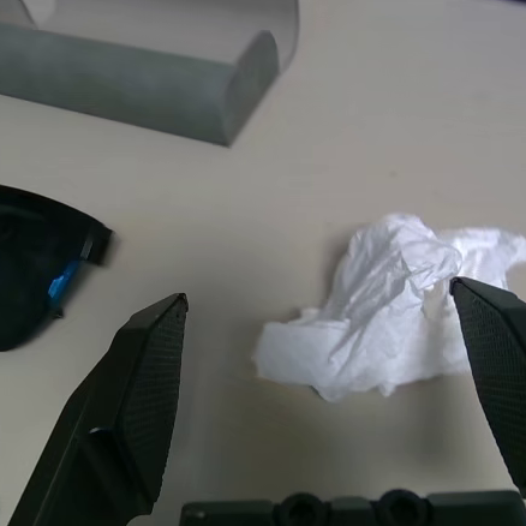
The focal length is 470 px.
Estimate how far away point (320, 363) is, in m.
0.147
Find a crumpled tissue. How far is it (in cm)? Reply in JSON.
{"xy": [387, 308], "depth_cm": 14.2}
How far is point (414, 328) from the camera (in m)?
0.146
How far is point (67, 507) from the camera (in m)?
0.072
